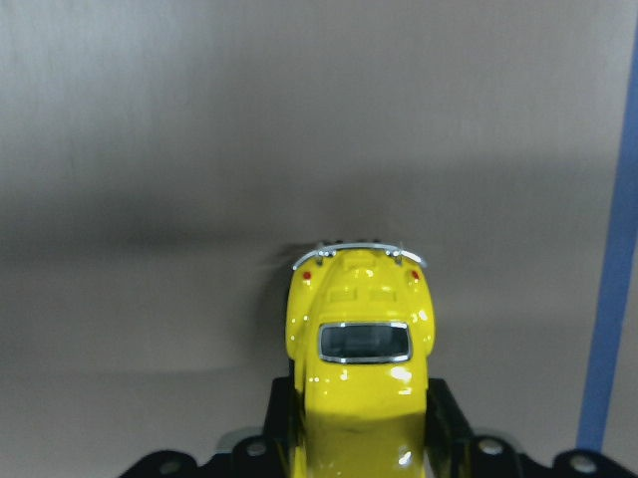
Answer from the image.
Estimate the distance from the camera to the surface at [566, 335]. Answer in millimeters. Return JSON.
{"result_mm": 166}
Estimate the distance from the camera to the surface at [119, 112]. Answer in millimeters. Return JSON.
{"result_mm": 150}
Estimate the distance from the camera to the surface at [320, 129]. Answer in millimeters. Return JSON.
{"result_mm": 150}
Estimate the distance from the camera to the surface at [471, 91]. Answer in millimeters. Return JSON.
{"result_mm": 146}
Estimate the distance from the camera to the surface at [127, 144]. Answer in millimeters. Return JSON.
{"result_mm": 153}
